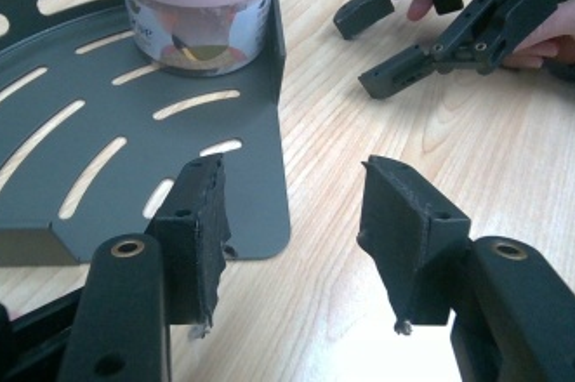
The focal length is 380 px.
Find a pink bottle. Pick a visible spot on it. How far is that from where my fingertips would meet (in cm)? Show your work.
Where the fingertips would meet: at (292, 198), depth ≈ 11.4 cm
Pink bottle: at (197, 6), depth ≈ 20.2 cm
Ahead = object depth - fingertip depth = 20.2 - 11.4 = 8.8 cm
Right of the fingertips ≈ -4.4 cm
Down from the fingertips ≈ -9.8 cm
Distance = √(ahead² + right² + down²) = √(8.8² + (-4.4)² + (-9.8)²) = 13.9 cm
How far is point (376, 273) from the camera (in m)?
0.18
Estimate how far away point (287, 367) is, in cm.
15.7
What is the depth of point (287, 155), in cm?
21.9
